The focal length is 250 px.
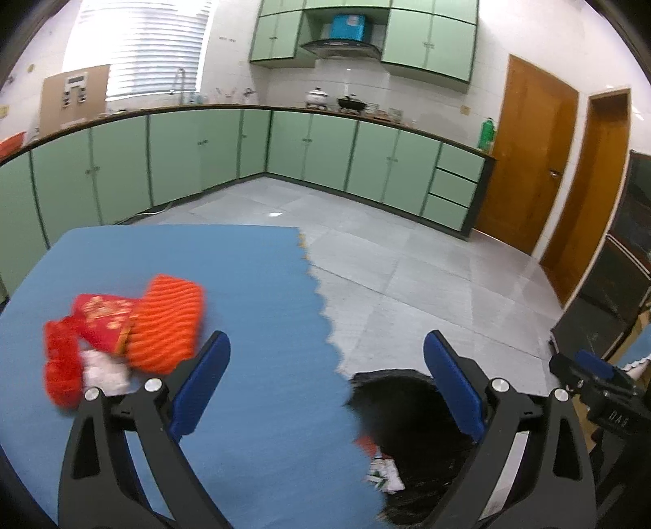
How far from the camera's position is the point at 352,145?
2.020 m

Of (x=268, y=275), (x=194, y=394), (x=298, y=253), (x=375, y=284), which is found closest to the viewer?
(x=194, y=394)

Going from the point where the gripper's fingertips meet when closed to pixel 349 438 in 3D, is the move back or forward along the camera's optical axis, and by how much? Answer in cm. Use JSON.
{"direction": "forward", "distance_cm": 3.5}

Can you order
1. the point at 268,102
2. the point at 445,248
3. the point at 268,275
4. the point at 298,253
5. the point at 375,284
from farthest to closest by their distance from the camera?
the point at 268,102 > the point at 445,248 > the point at 375,284 > the point at 298,253 > the point at 268,275

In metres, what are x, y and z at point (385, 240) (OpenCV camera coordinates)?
(0.388, -0.186, 1.679)

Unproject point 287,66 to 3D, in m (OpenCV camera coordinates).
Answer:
(-0.496, -2.398, 2.231)

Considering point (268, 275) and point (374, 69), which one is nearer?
point (268, 275)

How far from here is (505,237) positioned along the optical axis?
7.219 ft

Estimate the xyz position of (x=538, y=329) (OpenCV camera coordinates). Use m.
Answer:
(1.292, 0.381, 1.097)

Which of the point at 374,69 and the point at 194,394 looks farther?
the point at 374,69

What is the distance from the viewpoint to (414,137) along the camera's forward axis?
175.5cm

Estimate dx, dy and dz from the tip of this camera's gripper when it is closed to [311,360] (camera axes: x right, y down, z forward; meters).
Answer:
(-0.016, 0.052, 0.094)

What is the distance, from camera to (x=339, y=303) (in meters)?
1.087

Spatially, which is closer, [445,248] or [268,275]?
[268,275]

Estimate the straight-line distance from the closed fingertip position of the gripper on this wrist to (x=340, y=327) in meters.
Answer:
0.863

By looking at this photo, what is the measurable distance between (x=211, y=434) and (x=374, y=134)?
7.249 feet

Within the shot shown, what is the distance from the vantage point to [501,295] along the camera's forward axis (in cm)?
134.3

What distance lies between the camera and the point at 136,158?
1.171 m

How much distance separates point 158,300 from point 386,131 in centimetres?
211.2

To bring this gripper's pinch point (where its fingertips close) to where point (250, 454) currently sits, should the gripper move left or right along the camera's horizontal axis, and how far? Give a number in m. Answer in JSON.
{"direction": "left", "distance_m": 0.059}

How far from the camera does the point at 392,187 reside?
204.7 cm

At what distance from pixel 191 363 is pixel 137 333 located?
5.83 inches

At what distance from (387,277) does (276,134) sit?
1.919 metres

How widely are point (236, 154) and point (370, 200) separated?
51.99 inches

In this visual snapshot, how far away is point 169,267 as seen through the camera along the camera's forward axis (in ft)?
0.991

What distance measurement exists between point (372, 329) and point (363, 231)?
91.0 centimetres

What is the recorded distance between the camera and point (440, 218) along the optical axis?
6.464 feet
